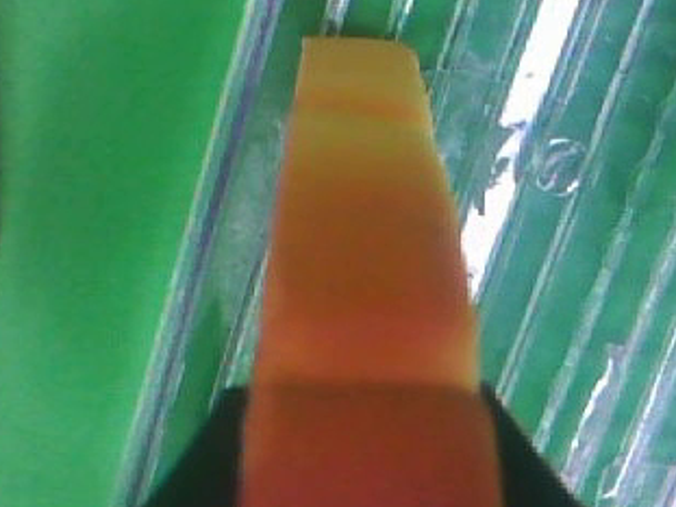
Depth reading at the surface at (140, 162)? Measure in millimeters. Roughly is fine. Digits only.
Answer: 194
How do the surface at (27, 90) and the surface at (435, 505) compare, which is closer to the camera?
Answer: surface at (435, 505)
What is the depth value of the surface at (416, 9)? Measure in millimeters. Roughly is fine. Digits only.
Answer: 188
